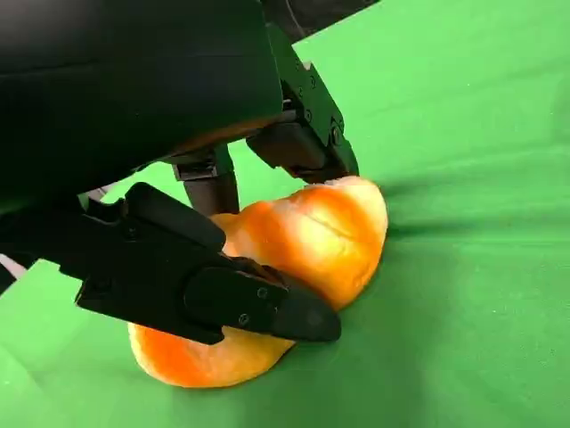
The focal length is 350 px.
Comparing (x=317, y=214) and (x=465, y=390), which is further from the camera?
(x=317, y=214)

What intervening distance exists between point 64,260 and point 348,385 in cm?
8.7

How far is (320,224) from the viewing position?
0.389 feet

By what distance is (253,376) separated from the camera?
0.422 ft

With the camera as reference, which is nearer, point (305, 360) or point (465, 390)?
point (465, 390)

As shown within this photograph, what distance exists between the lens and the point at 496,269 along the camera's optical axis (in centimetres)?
10.9

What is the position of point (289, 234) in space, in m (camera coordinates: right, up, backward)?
(0.000, -0.007, -0.120)

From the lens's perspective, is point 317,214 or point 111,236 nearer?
point 111,236

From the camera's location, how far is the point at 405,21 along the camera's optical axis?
0.328m

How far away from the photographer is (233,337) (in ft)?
0.396

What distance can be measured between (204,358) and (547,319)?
0.345 feet

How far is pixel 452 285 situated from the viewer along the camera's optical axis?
0.113m

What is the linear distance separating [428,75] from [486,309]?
0.174 m

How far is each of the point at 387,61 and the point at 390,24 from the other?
3.76 inches

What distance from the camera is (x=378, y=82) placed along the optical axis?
0.857 feet

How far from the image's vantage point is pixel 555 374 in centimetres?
8.4

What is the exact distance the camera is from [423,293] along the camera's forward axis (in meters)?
0.117

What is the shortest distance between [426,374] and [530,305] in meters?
0.035

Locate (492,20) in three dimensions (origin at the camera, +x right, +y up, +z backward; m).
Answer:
(0.135, 0.131, -0.231)

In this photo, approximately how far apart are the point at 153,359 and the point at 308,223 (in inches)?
2.89

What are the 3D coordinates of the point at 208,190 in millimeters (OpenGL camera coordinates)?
(-34, 10, -146)
